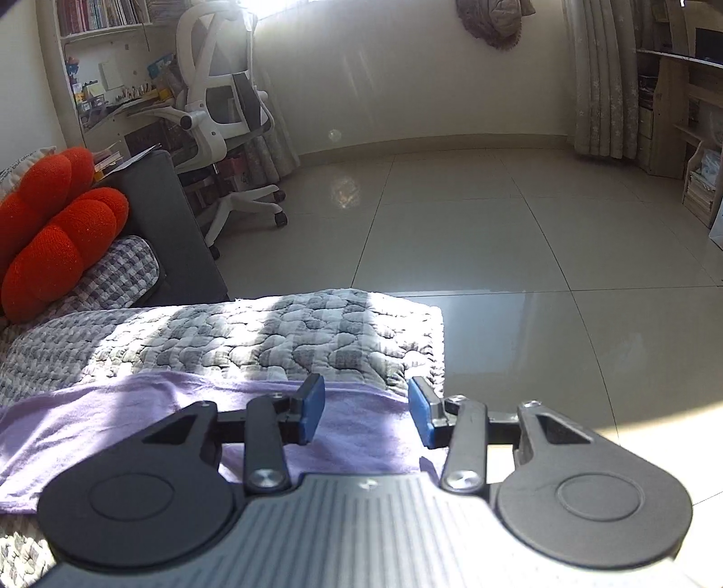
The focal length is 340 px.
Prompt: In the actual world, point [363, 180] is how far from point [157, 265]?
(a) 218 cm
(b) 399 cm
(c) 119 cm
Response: c

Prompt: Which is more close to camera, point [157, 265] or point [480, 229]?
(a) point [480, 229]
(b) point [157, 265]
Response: b

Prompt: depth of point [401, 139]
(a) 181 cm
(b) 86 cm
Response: a

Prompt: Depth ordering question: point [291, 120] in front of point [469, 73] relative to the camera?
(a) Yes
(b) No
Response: b

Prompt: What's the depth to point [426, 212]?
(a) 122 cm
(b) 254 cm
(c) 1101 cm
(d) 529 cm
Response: a

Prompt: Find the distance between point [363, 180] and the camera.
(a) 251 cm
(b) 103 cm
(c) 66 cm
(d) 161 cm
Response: d

